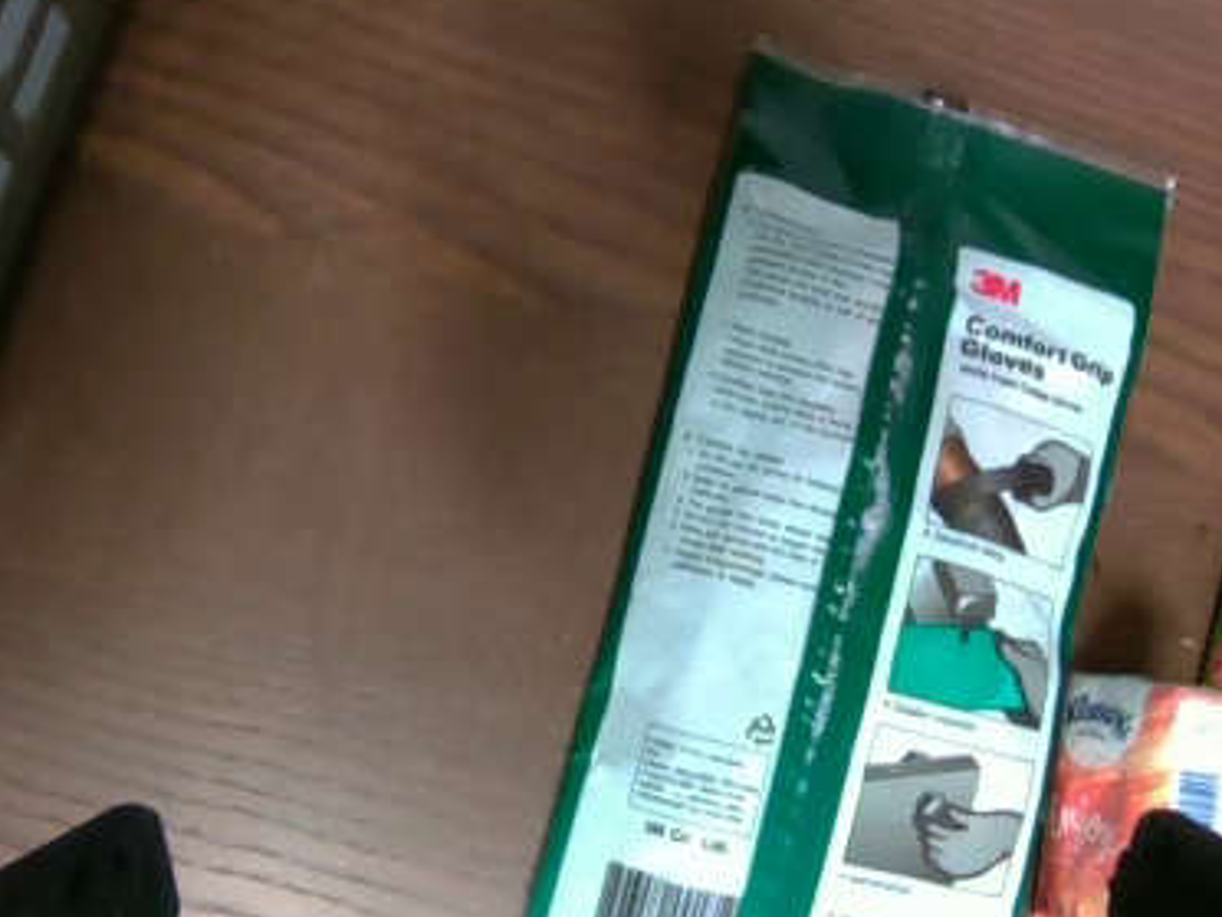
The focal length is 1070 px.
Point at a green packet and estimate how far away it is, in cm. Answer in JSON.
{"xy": [783, 869], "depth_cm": 28.4}
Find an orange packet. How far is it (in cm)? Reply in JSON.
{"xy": [1157, 741], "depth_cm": 27.2}
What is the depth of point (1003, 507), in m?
0.304
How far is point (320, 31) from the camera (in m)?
0.303
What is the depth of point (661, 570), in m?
0.292
